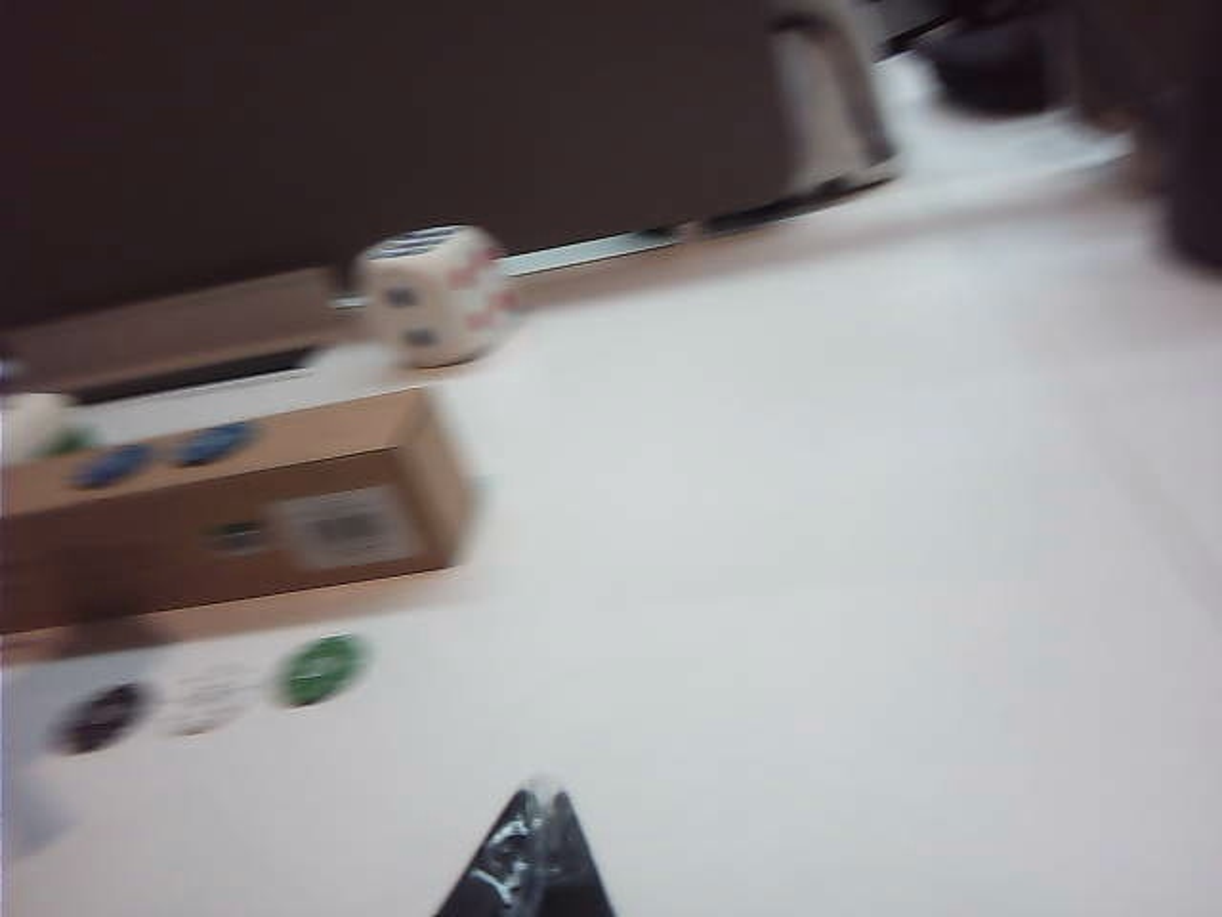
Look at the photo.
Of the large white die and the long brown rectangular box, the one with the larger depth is the large white die.
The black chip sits 38 cm from the camera.
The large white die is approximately 11 cm in width.
